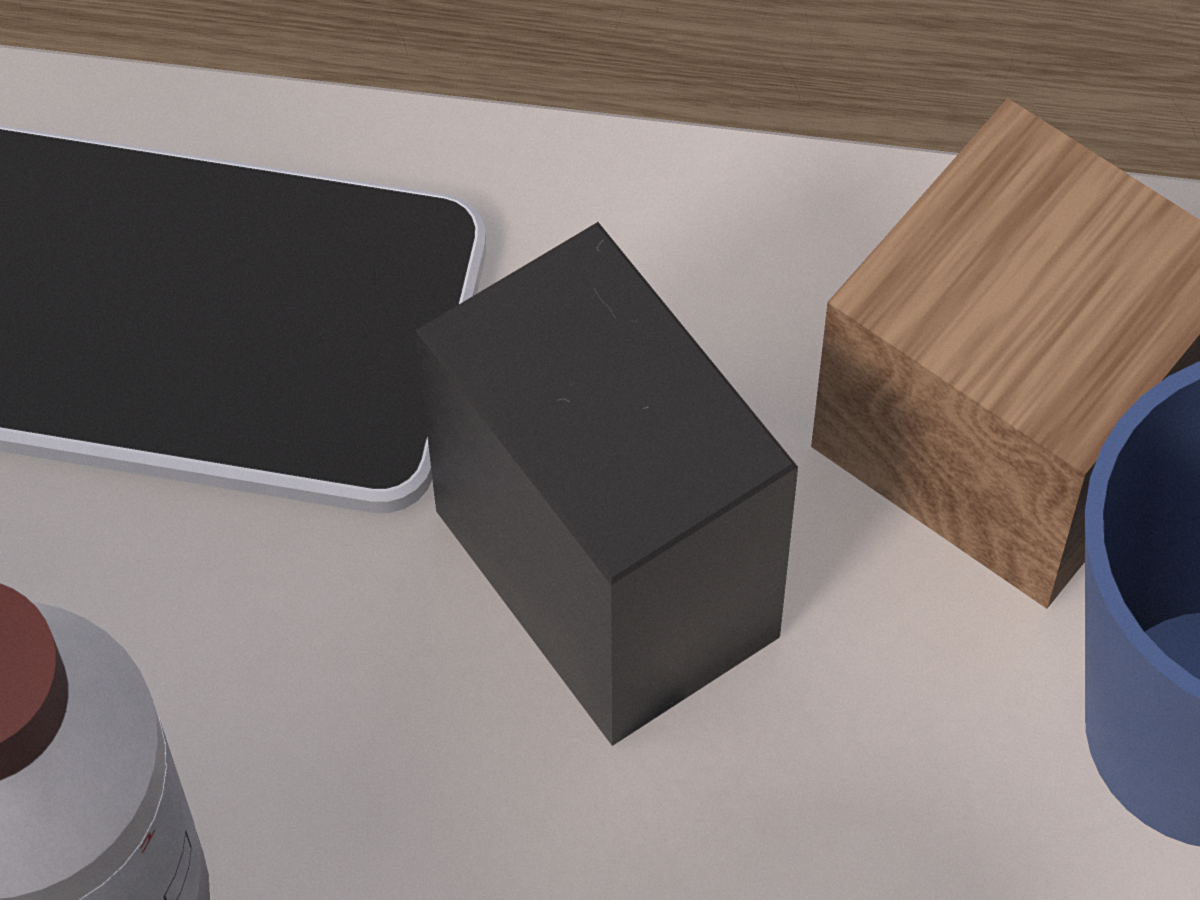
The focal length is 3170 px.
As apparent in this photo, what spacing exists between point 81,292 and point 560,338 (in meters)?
0.127

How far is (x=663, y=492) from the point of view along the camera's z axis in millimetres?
544

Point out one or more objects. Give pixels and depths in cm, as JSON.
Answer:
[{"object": "box", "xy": [607, 480], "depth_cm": 54.5}]

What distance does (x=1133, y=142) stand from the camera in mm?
1444

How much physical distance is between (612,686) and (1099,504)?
9.8 centimetres

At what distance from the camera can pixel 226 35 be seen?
1475 mm

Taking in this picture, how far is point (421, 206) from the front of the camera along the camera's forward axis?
2.124ft

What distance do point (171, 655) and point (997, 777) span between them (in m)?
0.159

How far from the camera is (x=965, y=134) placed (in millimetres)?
1447

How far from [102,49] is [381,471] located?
893 mm

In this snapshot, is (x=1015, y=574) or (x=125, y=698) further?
(x=1015, y=574)

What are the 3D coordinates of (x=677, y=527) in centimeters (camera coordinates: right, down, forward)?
(1.3, 1.3, 54.1)

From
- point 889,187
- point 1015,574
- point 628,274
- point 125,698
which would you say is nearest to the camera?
point 125,698

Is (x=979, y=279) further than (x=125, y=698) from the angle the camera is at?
Yes

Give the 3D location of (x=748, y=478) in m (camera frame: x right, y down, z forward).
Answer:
(0.026, 0.005, 0.545)

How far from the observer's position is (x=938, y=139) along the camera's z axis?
1.446 meters

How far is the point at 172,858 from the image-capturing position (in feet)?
1.791

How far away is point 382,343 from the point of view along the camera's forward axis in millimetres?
633
